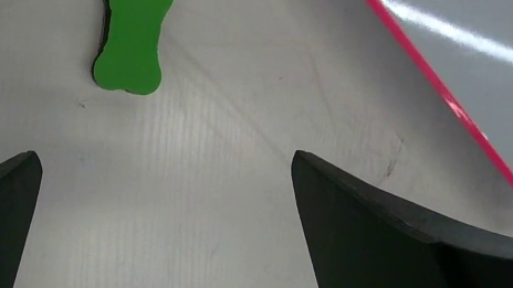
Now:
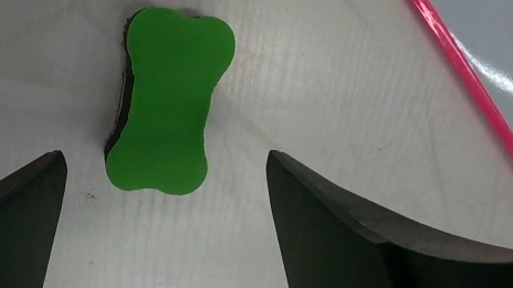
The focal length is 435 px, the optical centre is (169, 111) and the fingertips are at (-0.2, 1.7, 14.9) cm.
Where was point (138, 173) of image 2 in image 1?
[115, 78]
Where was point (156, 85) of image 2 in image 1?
[125, 16]
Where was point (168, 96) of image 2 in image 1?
[133, 23]
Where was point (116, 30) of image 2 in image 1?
out of view
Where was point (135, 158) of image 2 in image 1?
[113, 66]
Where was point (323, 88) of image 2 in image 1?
[236, 34]
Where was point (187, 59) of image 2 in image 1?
[144, 0]
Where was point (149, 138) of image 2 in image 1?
[122, 52]
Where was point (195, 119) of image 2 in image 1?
[151, 39]
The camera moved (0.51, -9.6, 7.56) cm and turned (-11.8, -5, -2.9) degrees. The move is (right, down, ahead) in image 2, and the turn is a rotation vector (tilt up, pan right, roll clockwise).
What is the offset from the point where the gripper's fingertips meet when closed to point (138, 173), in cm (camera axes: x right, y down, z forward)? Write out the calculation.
Match in image 1: (115, 78)
Lens distortion: small
Corrected for the turn = (115, 78) rotated by (11.8, 5, 2.9) degrees = (156, -16)
Shift in y = -16 - 173 = -189 px
Pixels from centre = -16 - 111 = -127 px
Depth = (focal length * move down - pixels from centre * move ahead) / shift = (435 * (-9.6) - (-127) * 7.56) / (-189) = (-4176 - (-960.12)) / (-189) = -3215.88 / (-189) = 17.0 cm
Right of the camera = (x - centre x) * depth / focal length = (138 - 169) * 17.0 / 435 = -1.2 cm
Down from the camera = (y - centre y) * depth / focal length = (173 - 111) * 17.0 / 435 = 2.4 cm
Offset = (right, down, depth) - fingertips = (-1.2, 2.4, 17.0) - (-0.2, 1.7, 14.9) = (-1.0, 0.7, 2.1) cm
Between the fingers? no
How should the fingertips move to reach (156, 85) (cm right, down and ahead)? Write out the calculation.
Match in image 1: (125, 16)
Lens distortion: small
Corrected for the turn = (125, 16) rotated by (11.8, 5, 2.9) degrees = (169, -84)
Shift in y = -84 - 85 = -169 px
Pixels from centre = -84 - 111 = -195 px
Depth = (focal length * move down - pixels from centre * move ahead) / shift = (435 * (-9.6) - (-195) * 7.56) / (-169) = (-4176 - (-1474.2)) / (-169) = -2701.8 / (-169) = 16.0 cm
Right of the camera = (x - centre x) * depth / focal length = (156 - 169) * 16.0 / 435 = -0.5 cm
Down from the camera = (y - centre y) * depth / focal length = (85 - 111) * 16.0 / 435 = -1.0 cm
Offset = (right, down, depth) - fingertips = (-0.5, -1.0, 16.0) - (-0.2, 1.7, 14.9) = (-0.3, -2.7, 1.1) cm
Between the fingers? no
